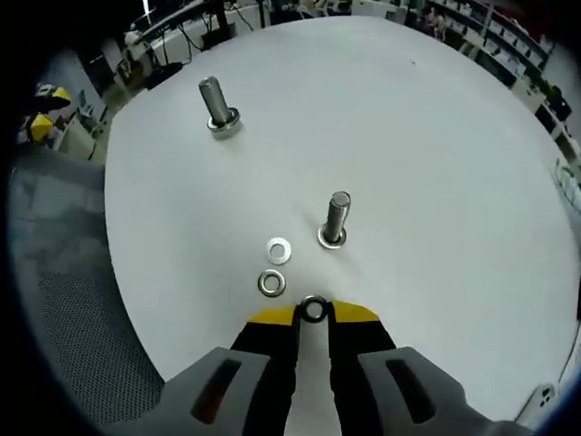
[request] whats closer to the camera the short threaded stud at (335, 219) or the small metal washer at (314, 309)
[reply] the short threaded stud
[request] whats closer to the camera the spot at (463, 129) or the flat washer at (279, 250)
[reply] the flat washer at (279, 250)
[request] whats closer to the camera the spot at (274, 84) or the white round table at (441, 151)
[reply] the white round table at (441, 151)
[request] whats closer to the camera the spot at (148, 264) or the spot at (373, 118)
[reply] the spot at (148, 264)
[request] So how far away from us is the spot at (427, 200) in this picture, in centimetres? Roughly is fine.
[reply] about 14 cm
